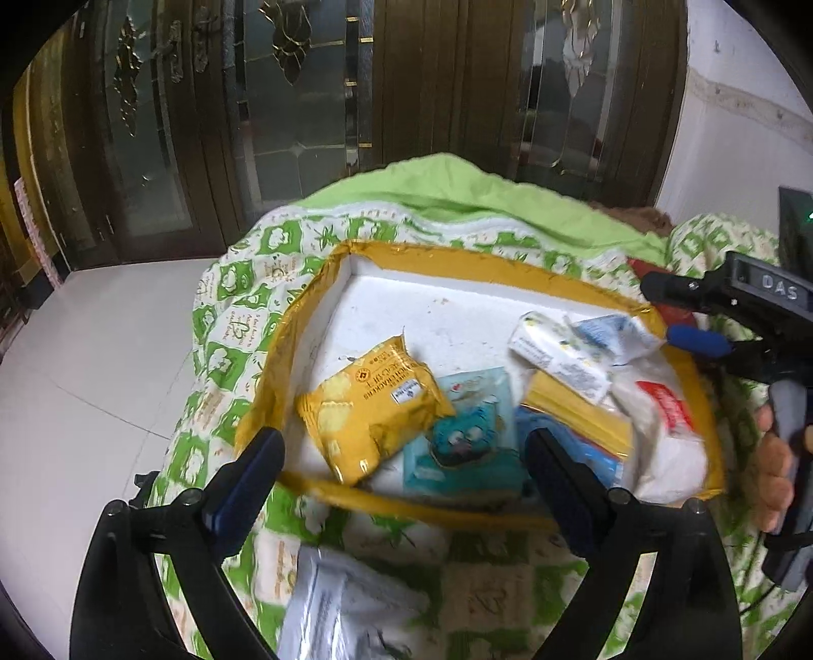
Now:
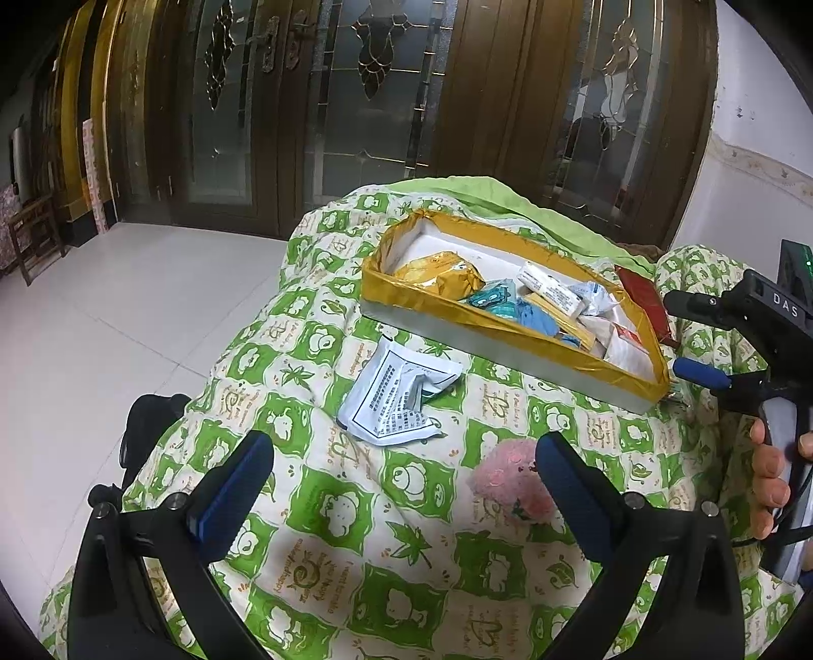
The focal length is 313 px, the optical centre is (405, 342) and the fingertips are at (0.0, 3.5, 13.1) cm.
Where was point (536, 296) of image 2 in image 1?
[544, 381]
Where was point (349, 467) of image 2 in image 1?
out of view
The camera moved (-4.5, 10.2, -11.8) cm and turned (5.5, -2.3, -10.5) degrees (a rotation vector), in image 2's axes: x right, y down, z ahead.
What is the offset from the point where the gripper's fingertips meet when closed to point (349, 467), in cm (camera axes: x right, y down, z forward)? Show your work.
Match in image 1: out of view, so can't triangulate
Depth ≈ 16.1 cm
Right of the camera ≈ -3.1 cm
Down from the camera ≈ 6.9 cm
From the fingertips = (right, down, depth) − fingertips = (-3.1, 6.9, 16.1) − (0.0, 3.5, 13.1) = (-3.1, 3.4, 3.0) cm
Would the fingertips close on that exact spot? no
